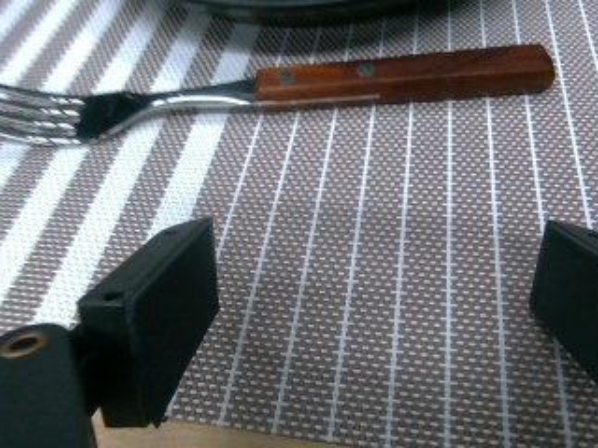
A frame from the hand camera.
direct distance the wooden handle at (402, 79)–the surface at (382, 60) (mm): 11
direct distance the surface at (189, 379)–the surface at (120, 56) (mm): 133
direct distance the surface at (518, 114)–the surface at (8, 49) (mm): 205
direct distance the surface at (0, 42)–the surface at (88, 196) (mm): 105
